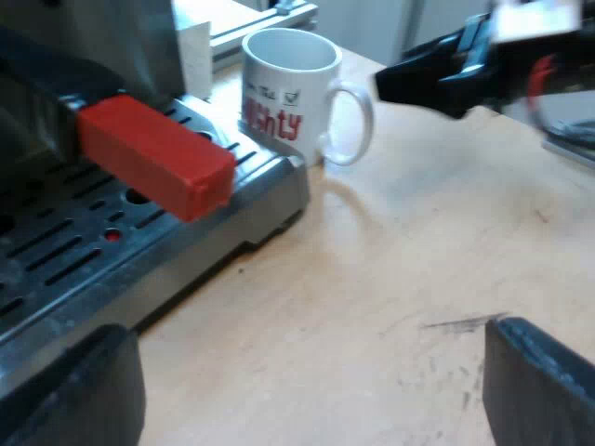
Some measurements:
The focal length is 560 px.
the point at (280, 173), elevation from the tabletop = 55 mm
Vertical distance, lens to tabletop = 286 mm
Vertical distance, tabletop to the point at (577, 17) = 181 mm
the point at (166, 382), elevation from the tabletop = 0 mm
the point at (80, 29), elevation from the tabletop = 130 mm
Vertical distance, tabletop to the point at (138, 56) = 99 mm
